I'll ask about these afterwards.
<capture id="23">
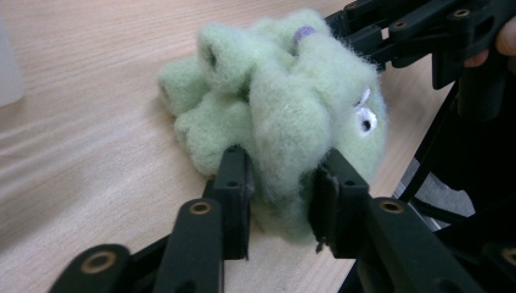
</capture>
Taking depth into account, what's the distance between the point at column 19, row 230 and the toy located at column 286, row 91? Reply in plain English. Roughly 3.6 inches in a straight line.
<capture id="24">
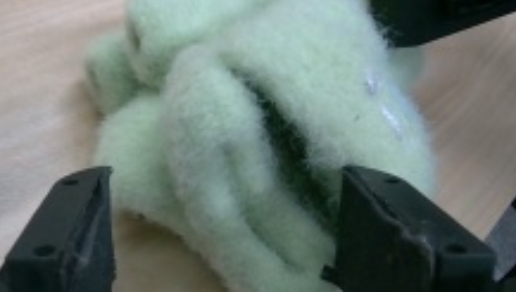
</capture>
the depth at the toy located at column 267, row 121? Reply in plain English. Roughly 4.5 inches from the viewpoint.
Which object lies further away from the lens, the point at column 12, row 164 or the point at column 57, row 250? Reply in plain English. The point at column 12, row 164 lies farther out.
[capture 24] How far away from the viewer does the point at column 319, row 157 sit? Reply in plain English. Roughly 4.5 inches from the viewpoint.
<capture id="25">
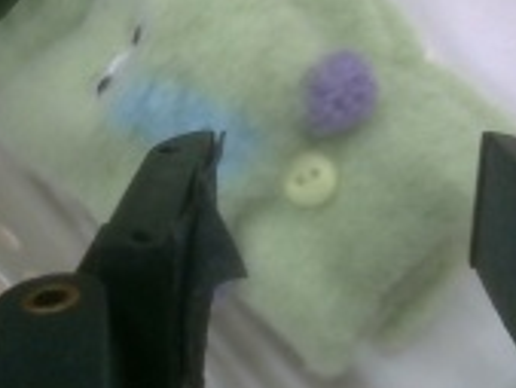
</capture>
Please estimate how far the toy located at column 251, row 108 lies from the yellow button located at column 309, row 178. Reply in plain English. approx 0.8 inches
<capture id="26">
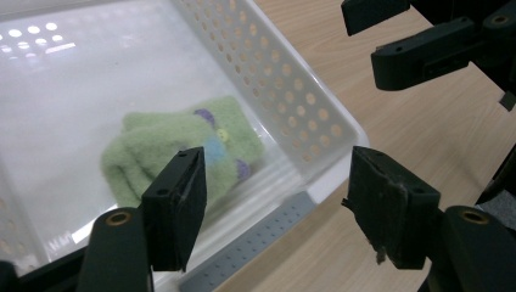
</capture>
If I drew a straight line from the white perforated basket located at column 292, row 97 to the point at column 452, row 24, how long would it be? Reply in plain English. Looks like 4.5 inches.
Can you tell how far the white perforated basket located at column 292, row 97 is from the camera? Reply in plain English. Somewhere near 8.4 inches.
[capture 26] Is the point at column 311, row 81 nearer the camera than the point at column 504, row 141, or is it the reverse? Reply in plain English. Pretty sure it's the point at column 311, row 81.
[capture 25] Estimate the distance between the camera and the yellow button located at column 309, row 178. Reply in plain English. Maybe 5.2 inches.
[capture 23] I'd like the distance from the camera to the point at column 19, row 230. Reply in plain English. Maybe 3.1 inches.
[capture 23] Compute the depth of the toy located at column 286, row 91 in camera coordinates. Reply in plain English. Depth: 3.5 inches.
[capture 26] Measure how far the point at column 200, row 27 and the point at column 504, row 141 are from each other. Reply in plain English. 16.7 inches
